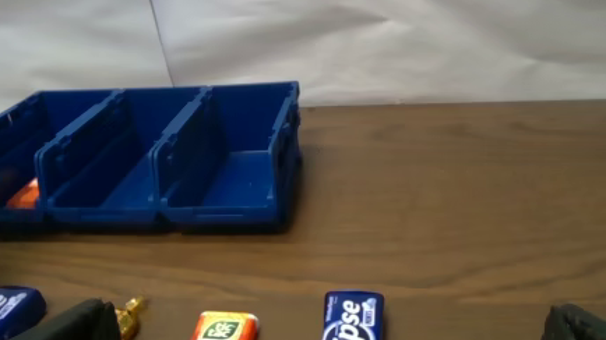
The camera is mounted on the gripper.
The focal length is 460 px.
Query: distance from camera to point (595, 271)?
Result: The camera is 31.7 cm from point (595, 271).
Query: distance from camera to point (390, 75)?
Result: The camera is 55.5 cm from point (390, 75).
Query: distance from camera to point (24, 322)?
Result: The camera is 31.6 cm from point (24, 322).
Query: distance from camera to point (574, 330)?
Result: The camera is 8.6 cm from point (574, 330).
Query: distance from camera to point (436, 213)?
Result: The camera is 39.5 cm from point (436, 213).
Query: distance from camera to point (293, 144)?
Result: The camera is 43.2 cm from point (293, 144).
